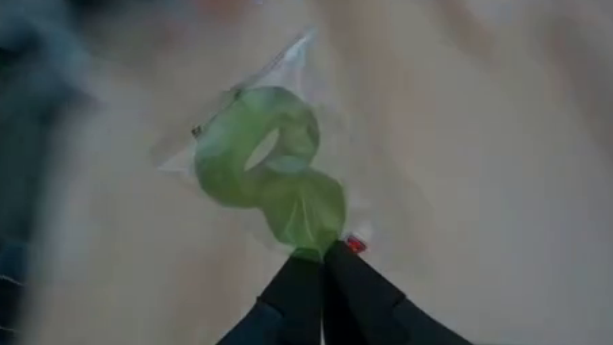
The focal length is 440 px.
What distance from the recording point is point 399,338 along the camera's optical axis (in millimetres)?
61

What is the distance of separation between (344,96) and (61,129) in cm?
33.4

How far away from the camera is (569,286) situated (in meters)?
0.23

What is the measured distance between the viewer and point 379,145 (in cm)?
30.9

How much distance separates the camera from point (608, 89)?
0.27 meters

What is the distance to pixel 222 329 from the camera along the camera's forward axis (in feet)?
0.92

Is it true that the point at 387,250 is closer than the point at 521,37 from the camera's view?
Yes

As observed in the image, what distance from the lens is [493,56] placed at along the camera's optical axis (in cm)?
31.3

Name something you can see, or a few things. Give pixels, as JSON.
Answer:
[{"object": "green candy", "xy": [265, 169]}]

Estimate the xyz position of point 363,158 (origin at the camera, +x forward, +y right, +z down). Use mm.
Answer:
(308, 38, -9)

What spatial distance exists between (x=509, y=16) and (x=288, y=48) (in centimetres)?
17.4

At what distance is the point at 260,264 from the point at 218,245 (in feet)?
0.13

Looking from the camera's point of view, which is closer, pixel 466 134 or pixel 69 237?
pixel 466 134

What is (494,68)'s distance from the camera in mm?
308

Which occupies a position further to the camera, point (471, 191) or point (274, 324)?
point (471, 191)

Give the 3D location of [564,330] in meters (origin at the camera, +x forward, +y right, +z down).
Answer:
(0.218, 0.123, 0.076)

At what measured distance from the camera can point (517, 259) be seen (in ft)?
0.79

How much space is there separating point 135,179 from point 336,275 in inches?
13.39
